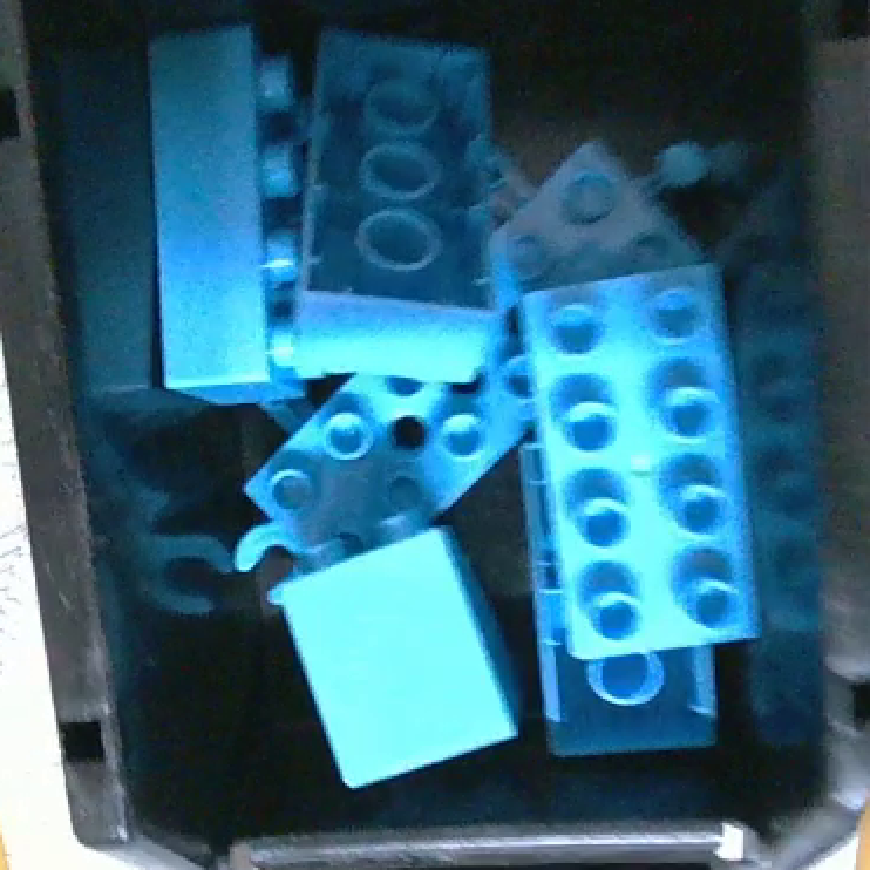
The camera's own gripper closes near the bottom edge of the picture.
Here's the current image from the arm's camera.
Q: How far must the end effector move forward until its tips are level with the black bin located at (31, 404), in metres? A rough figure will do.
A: 0.05 metres
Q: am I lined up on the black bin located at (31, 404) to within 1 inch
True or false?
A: false
